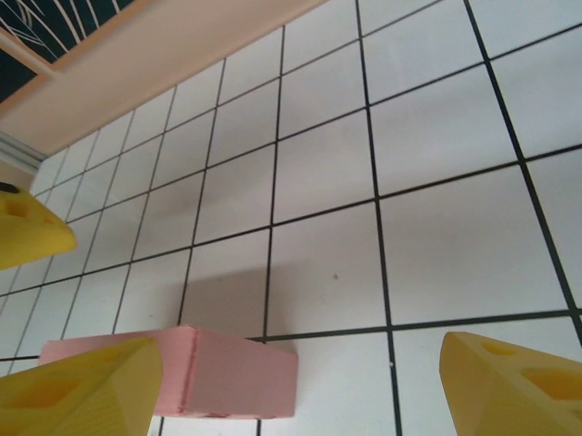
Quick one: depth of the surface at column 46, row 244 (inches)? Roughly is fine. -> 8 in or so.
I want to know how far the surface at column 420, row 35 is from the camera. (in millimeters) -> Depth: 334 mm.
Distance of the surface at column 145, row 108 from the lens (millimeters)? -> 587 mm or so.
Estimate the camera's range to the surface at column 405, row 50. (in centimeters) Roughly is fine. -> 34 cm or so.
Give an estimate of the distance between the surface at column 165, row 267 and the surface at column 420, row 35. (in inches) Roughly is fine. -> Just about 14 in.
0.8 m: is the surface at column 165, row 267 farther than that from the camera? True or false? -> False
